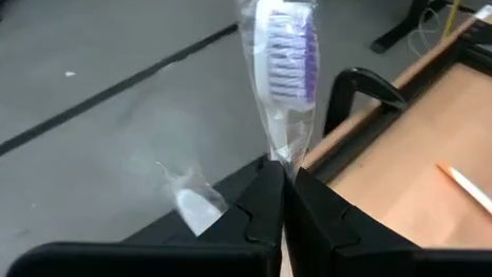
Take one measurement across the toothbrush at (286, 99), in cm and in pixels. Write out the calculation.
Physical span ≈ 4.5 cm
Endpoints: (286, 2), (286, 160)
Span in the image = 160 - 2 = 158 px
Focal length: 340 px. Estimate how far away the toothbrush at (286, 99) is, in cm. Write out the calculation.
Depth = focal length × physical span / span in the image = 340 × 4.5 / 158 = 9.7 cm
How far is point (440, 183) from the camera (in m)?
0.313
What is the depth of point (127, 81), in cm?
173.1
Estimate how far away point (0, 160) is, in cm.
139.7
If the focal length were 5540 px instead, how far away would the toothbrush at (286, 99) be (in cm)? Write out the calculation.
Depth = focal length × physical span / span in the image = 5540 × 4.5 / 158 = 157.8 cm
